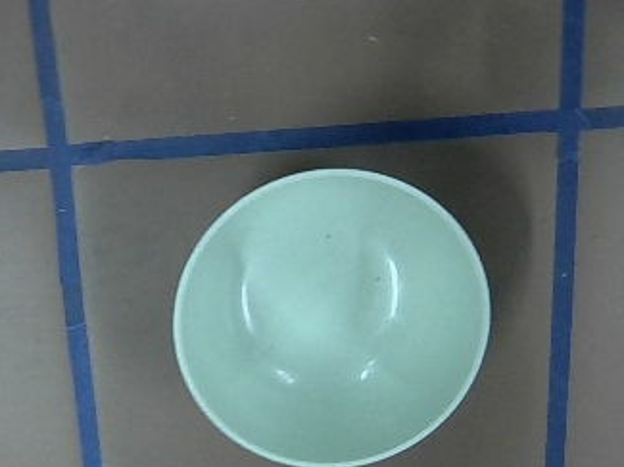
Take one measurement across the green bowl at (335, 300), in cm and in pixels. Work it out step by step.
True size ≈ 13.4 cm
Edges: (173, 319), (488, 319)
Size in the image = 488 − 173 = 315 px
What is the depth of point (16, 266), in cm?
43.4
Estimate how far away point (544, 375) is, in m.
0.442
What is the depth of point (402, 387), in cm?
41.4
